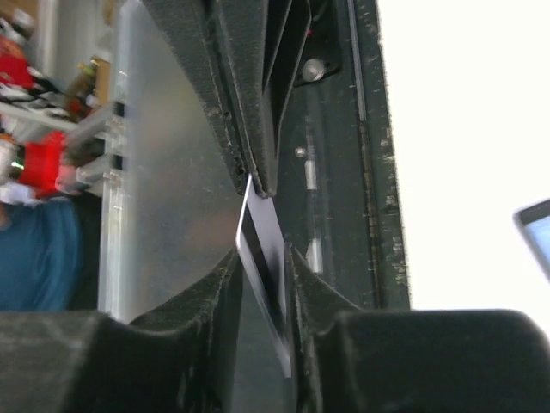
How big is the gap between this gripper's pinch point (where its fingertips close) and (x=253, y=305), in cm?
30.4

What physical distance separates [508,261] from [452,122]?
131mm

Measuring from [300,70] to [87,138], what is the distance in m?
0.605

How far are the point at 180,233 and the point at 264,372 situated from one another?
9.87 inches

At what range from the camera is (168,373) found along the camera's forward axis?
0.055m

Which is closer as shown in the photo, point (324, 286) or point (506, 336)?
point (506, 336)

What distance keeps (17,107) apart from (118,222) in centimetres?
141.6

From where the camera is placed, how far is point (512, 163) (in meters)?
0.276

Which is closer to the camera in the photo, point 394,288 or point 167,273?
point 394,288

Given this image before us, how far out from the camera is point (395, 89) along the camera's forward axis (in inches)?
13.63

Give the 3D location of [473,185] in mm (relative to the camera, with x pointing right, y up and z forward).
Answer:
(172, 20, 292)

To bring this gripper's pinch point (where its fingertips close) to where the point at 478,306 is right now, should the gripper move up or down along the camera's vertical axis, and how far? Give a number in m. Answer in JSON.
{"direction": "down", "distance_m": 0.063}

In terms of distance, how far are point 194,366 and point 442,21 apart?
1.236 ft

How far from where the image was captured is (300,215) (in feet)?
1.319

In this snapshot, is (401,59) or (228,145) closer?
(228,145)

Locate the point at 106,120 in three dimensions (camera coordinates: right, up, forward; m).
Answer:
(-0.367, 0.189, 0.718)

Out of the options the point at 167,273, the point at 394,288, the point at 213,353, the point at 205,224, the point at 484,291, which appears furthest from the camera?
the point at 167,273

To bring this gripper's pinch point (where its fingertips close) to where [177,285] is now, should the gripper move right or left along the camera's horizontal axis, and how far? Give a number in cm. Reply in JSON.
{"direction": "left", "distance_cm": 15.3}

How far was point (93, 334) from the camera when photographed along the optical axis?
0.124ft

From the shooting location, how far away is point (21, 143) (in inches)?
32.55

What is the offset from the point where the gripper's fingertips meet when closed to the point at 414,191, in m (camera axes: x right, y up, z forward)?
(0.138, 0.036, 0.174)

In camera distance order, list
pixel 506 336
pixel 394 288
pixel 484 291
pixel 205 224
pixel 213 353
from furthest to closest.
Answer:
1. pixel 205 224
2. pixel 394 288
3. pixel 484 291
4. pixel 213 353
5. pixel 506 336

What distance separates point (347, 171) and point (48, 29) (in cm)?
209.0

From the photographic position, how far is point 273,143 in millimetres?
131

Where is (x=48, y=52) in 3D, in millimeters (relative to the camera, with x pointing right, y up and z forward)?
(-1178, 804, 1716)

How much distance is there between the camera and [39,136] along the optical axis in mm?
1789

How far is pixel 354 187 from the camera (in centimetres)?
36.4
